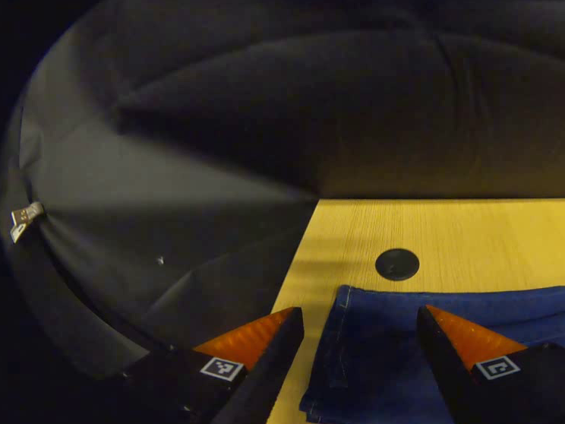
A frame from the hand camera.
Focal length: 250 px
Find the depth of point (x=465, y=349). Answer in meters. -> 0.07 m
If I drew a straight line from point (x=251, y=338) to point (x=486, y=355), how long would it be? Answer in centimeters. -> 11 cm
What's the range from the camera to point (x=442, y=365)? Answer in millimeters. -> 74 mm
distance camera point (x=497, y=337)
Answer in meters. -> 0.06 m
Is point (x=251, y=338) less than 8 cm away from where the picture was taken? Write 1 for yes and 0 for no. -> 0
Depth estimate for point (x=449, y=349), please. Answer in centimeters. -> 7 cm
